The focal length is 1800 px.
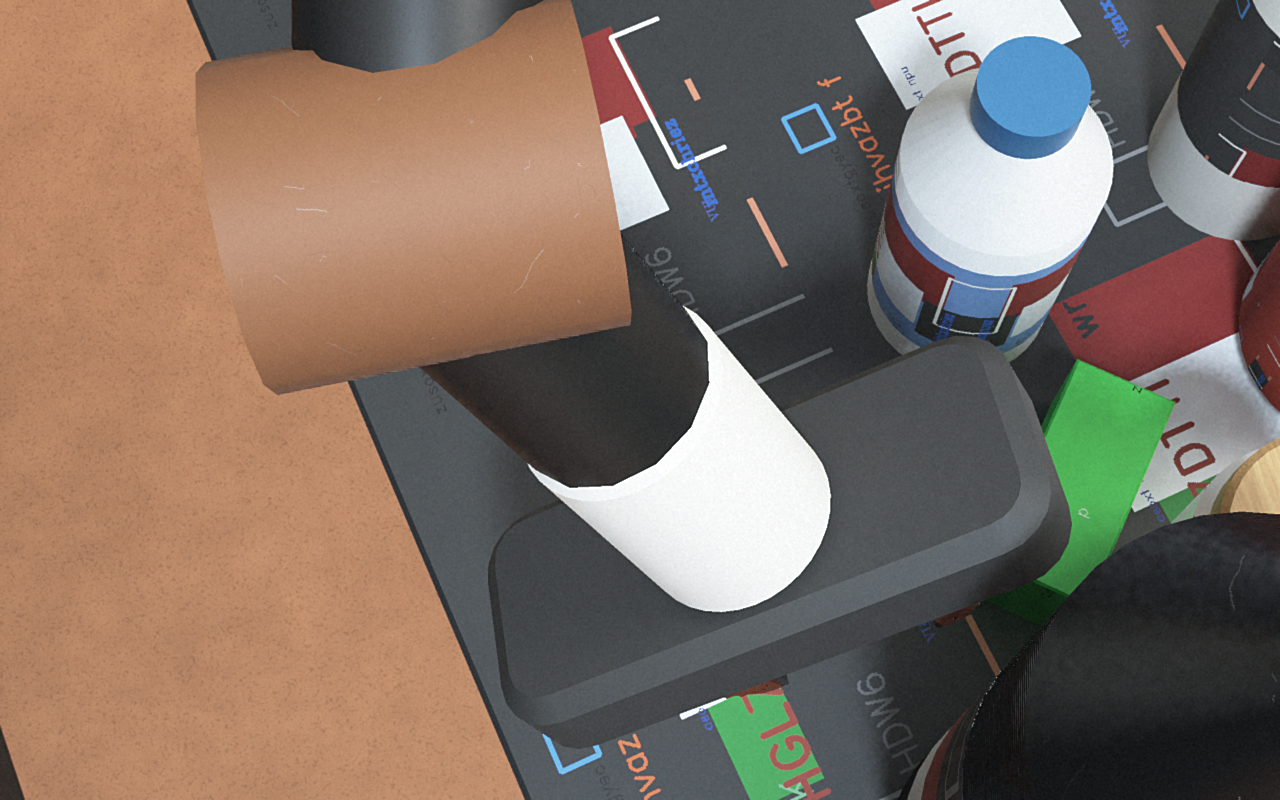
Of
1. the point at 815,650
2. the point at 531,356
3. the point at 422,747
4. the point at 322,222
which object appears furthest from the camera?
the point at 422,747

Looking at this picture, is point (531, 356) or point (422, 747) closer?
point (531, 356)

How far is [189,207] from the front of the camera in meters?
1.492

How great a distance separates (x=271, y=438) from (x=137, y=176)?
26.3cm

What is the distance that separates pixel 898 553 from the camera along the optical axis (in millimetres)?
384

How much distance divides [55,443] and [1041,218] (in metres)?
1.093

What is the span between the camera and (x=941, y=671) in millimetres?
565

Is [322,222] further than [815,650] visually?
No

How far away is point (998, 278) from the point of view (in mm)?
520

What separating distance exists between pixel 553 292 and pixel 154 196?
4.191ft

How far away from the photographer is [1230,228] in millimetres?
604

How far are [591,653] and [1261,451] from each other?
0.177m

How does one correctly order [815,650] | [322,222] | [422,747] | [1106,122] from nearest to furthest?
1. [322,222]
2. [815,650]
3. [1106,122]
4. [422,747]

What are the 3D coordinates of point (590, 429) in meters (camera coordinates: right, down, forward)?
(-0.009, 0.005, 0.331)

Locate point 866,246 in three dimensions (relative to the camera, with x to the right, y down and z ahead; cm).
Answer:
(7.7, -5.2, 61.3)

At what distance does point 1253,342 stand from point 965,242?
0.132 meters

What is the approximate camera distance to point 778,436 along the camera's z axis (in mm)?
373

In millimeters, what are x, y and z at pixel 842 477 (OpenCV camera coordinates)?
(45, 17, 400)

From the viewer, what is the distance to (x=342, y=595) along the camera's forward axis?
138.0 centimetres

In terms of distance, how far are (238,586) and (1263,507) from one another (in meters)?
1.054

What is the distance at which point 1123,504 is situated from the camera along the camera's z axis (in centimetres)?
53.9

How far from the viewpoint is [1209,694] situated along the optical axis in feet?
0.945

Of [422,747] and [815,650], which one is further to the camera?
[422,747]
